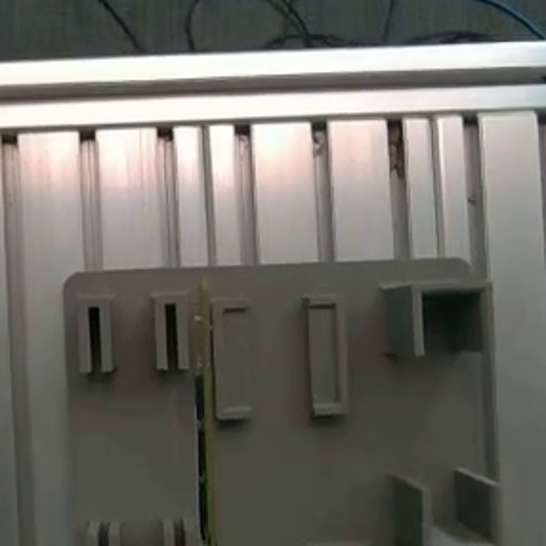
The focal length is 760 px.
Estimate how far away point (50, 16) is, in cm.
124.2
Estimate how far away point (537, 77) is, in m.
0.40
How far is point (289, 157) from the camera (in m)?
0.39
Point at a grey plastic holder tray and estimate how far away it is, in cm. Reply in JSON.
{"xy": [357, 491], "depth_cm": 38.0}
